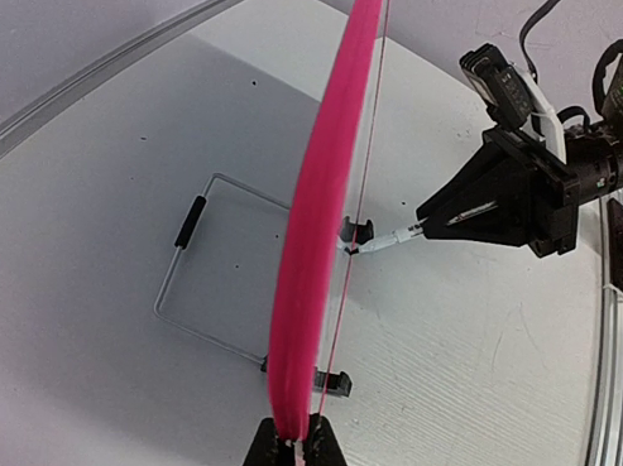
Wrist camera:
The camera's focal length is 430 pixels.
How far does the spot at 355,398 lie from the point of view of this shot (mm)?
348 mm.
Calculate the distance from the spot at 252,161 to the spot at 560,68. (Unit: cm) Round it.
56 cm.
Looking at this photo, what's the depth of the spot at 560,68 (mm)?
616 mm.
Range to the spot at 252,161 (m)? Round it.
0.45 m.
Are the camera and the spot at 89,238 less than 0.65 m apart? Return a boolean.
True
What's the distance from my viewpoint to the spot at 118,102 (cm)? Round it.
44 cm.
